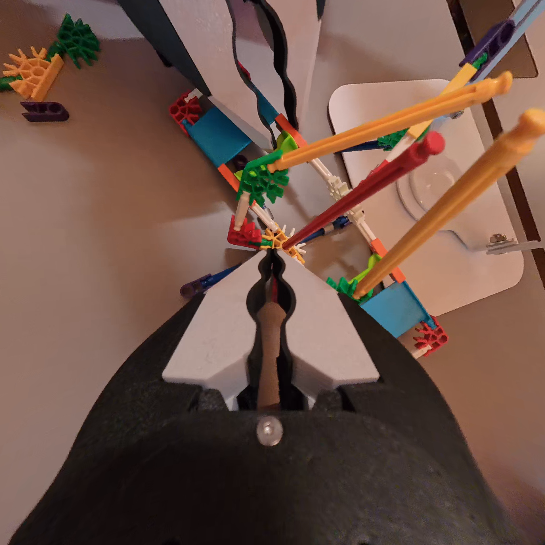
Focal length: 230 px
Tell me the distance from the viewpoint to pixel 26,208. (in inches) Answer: Approximately 5.8 in
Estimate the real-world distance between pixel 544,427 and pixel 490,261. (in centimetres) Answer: Approximately 16.3 cm
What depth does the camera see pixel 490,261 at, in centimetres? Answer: Approximately 22.5 cm
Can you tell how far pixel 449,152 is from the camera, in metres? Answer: Approximately 0.228 m
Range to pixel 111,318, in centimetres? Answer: Approximately 15.1 cm
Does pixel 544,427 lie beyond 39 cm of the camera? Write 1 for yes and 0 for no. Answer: 0
